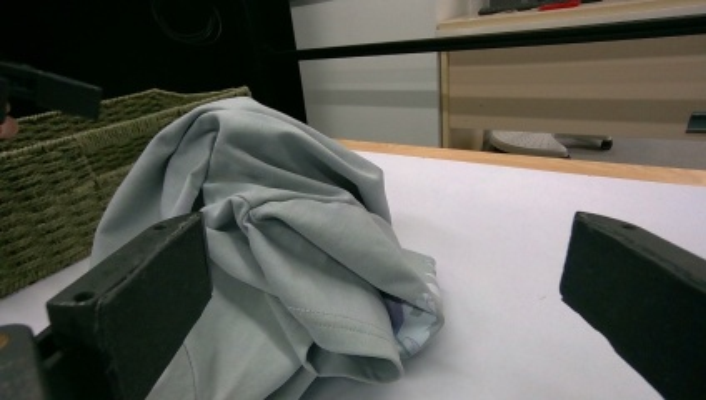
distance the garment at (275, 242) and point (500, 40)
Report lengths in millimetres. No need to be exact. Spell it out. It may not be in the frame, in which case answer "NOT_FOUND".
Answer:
one thousand ninety-two millimetres
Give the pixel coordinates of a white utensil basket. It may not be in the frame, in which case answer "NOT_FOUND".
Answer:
NOT_FOUND
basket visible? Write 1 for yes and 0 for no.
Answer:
1
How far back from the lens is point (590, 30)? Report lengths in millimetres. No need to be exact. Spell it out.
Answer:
nine hundred twelve millimetres
